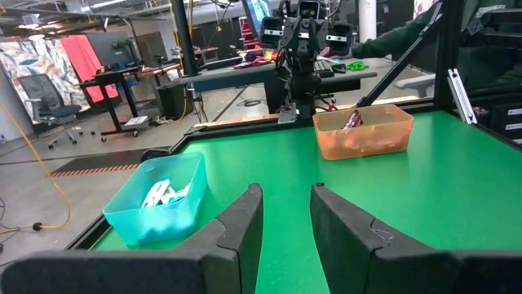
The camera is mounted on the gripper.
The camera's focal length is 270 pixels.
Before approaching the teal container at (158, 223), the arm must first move 16.1 cm left and 17.3 cm down.
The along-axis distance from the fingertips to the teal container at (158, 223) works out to 22.2 cm.
